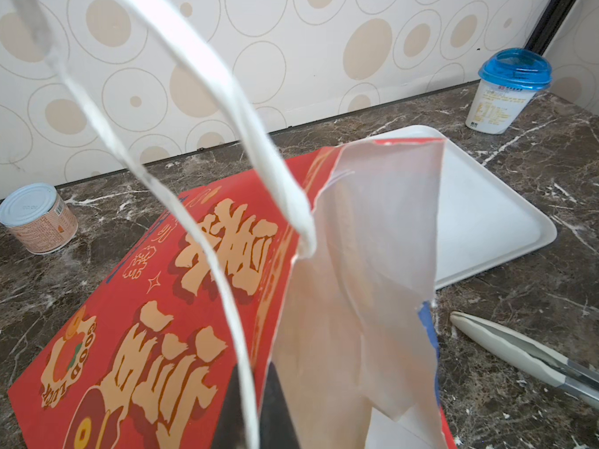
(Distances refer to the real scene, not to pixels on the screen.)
Please estimate how far point (595, 199) lies from point (428, 133). Roughly is fine. Answer in a sentence. Answer: As the crow flies, point (595, 199) to point (428, 133) is 24 centimetres.
What's the depth of point (468, 81) in this frame? Roughly is fine. Answer in a sentence. Answer: The z-distance from the camera to point (468, 81) is 76 centimetres.
Camera-to-point (7, 246) range? Roughly is fine. Answer in a sentence. Answer: Seen from the camera, point (7, 246) lies at a depth of 38 centimetres.
Does point (598, 166) sit beyond the 40 centimetres mark from the camera? True or false? Answer: true
Estimate how far from the lens point (428, 133) is. Roughly is fine. Answer in a sentence. Answer: Relative to the camera, point (428, 133) sits at a depth of 58 centimetres.
delta depth point (595, 199) vs point (518, 317)? Roughly is fine. Answer in a sentence. Answer: Behind point (518, 317), at a greater camera distance, sits point (595, 199), by 13 centimetres.
